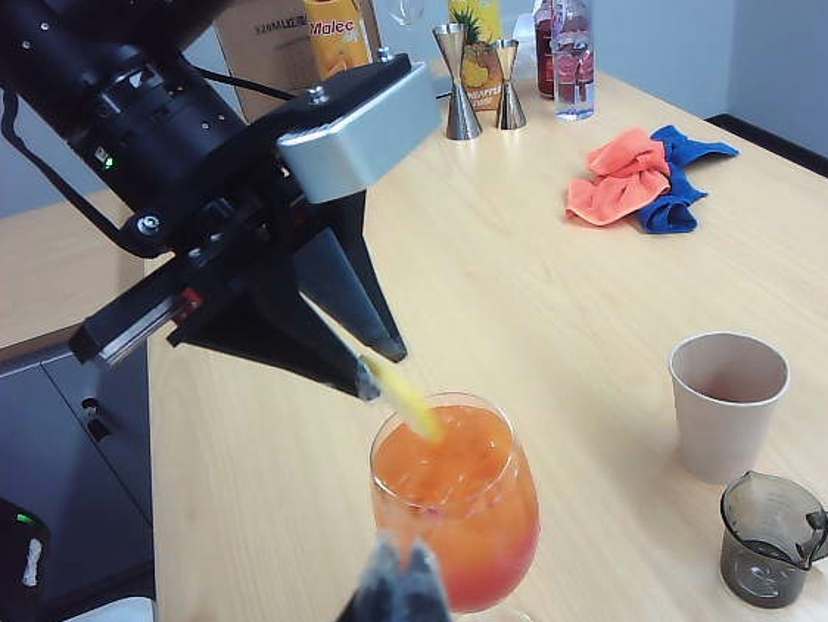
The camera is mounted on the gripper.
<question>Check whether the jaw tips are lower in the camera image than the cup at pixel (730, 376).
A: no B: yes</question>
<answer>B</answer>
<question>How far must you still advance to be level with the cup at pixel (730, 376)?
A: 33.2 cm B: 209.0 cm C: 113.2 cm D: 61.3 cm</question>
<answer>A</answer>
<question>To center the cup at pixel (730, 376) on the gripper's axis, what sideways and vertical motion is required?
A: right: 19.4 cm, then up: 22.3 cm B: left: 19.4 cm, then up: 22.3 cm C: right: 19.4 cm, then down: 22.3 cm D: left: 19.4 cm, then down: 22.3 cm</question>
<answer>C</answer>
